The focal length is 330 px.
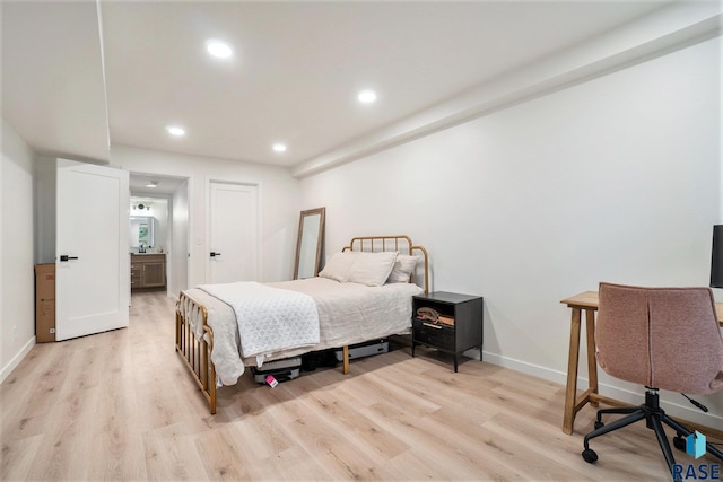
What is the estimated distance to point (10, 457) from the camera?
1.69 m

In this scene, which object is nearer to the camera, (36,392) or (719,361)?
(719,361)

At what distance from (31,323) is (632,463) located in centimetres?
530

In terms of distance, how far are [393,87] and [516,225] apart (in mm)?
1649

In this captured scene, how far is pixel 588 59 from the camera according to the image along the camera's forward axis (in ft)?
7.50

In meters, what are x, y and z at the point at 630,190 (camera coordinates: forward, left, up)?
(2.24, -1.86, 0.35)

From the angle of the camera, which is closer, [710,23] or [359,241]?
[710,23]

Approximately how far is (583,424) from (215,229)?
5165 mm

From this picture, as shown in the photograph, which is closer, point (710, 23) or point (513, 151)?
point (710, 23)

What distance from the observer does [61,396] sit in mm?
2379

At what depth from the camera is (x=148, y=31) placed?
6.98 ft

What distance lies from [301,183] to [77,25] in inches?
177

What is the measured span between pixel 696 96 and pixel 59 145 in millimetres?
5589

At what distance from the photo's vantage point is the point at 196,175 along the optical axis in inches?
201

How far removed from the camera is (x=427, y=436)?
1903 millimetres

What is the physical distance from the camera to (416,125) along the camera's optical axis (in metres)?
3.53

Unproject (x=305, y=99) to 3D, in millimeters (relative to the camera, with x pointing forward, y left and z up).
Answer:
(3193, 548, 1384)

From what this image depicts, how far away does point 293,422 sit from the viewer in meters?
2.06

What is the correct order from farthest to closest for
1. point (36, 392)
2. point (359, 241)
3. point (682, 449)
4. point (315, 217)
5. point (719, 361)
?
point (315, 217), point (359, 241), point (36, 392), point (682, 449), point (719, 361)

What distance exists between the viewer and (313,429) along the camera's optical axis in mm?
1981

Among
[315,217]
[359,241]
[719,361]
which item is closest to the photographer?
[719,361]

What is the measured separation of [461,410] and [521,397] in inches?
20.3

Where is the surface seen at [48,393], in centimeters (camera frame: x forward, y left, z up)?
(243, 234, -114)
